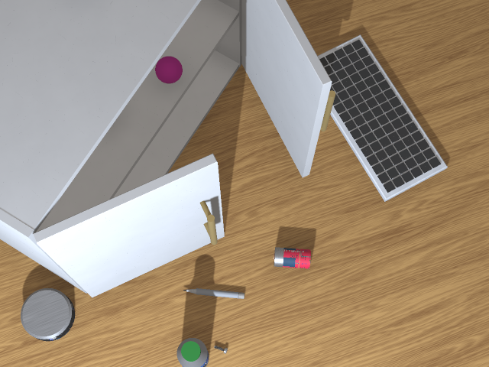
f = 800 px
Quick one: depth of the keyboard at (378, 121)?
Approximately 5ft
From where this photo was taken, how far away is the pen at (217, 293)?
Approximately 4ft
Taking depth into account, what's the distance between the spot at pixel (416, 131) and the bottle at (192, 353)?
Approximately 2ft
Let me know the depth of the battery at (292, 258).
Approximately 4ft
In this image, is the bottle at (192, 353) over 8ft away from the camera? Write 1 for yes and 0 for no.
0
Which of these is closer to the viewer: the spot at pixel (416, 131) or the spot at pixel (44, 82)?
The spot at pixel (44, 82)
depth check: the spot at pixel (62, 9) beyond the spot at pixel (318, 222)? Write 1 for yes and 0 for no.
0
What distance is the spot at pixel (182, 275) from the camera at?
Approximately 5ft
